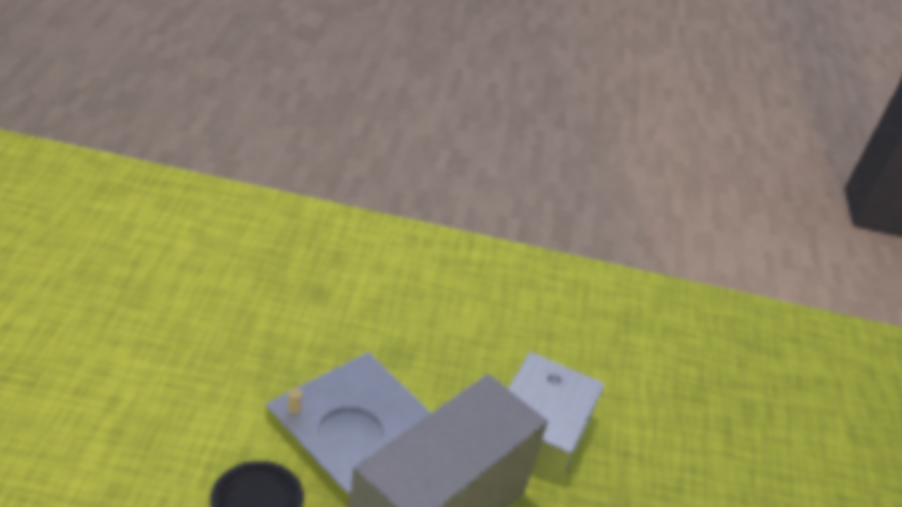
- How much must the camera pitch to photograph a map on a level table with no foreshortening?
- approx. 50 deg
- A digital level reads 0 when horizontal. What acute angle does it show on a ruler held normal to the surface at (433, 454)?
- approx. 90 deg
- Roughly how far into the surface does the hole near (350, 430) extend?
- approx. 0.2 in
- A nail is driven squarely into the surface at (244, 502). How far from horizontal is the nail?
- approx. 89 deg
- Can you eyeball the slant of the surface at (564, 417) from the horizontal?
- approx. 0 deg
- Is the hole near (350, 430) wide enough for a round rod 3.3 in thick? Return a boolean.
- false
